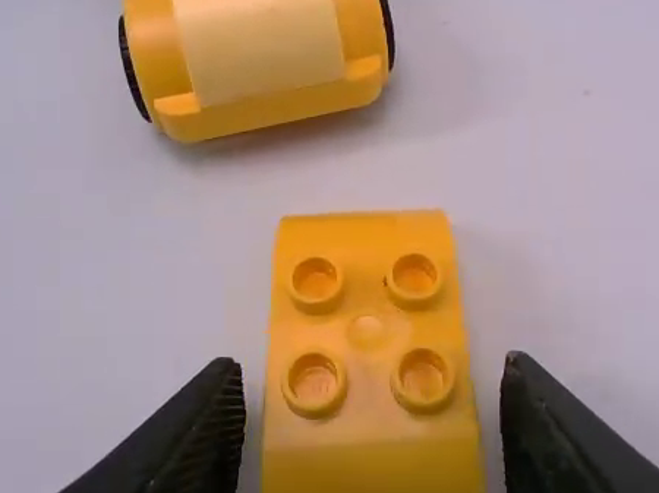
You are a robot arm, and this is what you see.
What is the separation between the fingertips and the yellow block at pixel <369, 403>, in millimeters? No need to be exact.
Answer: 10mm
